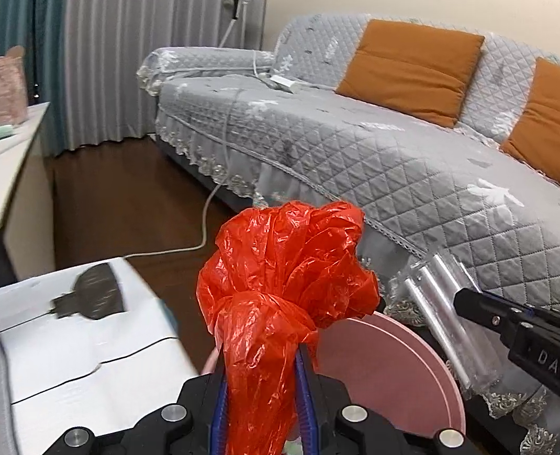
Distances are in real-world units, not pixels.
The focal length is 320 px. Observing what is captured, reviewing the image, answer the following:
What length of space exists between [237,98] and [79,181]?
904 millimetres

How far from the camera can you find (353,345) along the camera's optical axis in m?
0.358

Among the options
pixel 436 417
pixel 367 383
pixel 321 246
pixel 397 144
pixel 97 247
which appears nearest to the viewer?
pixel 321 246

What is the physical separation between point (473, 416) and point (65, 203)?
4.680 feet

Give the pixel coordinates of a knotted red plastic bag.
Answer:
(287, 287)

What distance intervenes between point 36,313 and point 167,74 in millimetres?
1461

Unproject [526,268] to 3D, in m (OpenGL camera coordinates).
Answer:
(0.330, -0.040, -0.337)

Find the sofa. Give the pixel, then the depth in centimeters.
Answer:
[396,161], 49.6 centimeters

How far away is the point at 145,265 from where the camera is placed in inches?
31.73

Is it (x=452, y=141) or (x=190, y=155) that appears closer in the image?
(x=452, y=141)

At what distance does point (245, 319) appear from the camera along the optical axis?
0.111 metres

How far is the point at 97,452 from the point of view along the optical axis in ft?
0.179

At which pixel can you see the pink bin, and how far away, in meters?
(396, 365), 0.330 meters

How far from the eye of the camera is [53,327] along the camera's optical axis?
0.203 m

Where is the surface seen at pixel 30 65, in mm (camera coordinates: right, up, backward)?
(-1413, 1022, -1283)

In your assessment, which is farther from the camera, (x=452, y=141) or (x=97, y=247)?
(x=97, y=247)

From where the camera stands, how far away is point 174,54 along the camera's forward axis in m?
1.367

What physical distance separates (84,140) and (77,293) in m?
1.947

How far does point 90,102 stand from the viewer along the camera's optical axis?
1.647 m

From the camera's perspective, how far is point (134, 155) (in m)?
1.620

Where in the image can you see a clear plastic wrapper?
(449, 308)
